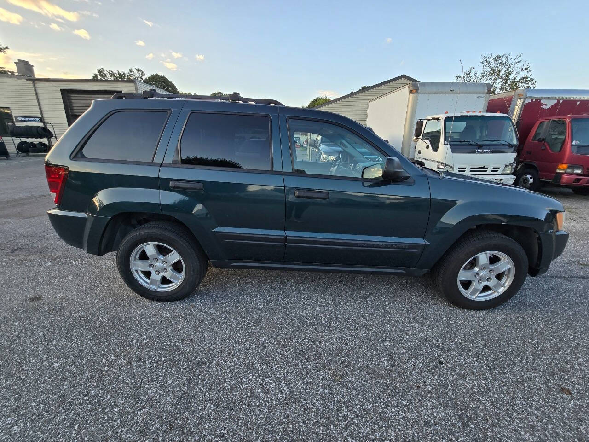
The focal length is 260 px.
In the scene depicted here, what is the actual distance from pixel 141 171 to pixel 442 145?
6.57 meters

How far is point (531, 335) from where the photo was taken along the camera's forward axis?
7.47ft

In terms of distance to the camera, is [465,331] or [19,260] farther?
[19,260]

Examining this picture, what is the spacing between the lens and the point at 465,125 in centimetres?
638

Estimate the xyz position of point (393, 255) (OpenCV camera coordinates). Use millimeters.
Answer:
(933, 328, 2479)

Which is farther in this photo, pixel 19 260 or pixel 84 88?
pixel 84 88

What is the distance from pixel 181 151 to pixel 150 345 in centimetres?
164

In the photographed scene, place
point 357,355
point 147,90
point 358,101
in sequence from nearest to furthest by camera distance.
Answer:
1. point 357,355
2. point 147,90
3. point 358,101

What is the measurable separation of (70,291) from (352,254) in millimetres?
2943

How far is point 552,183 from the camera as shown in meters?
6.88

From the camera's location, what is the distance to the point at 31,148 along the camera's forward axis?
16469 millimetres

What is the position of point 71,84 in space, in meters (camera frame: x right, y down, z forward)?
(-13.87, -8.50, 16.28)

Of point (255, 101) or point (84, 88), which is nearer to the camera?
point (255, 101)

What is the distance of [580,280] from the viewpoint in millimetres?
3150

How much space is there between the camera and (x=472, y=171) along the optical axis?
6.21m

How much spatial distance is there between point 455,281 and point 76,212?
3632mm

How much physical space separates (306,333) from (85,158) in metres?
2.54

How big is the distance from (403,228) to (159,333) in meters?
2.32

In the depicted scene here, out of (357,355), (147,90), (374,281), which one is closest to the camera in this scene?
(357,355)

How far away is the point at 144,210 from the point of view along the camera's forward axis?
7.86 ft

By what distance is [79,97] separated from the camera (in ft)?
55.0

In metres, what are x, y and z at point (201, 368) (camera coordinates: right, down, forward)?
(-0.67, 1.06, 1.88)

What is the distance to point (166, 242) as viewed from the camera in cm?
247
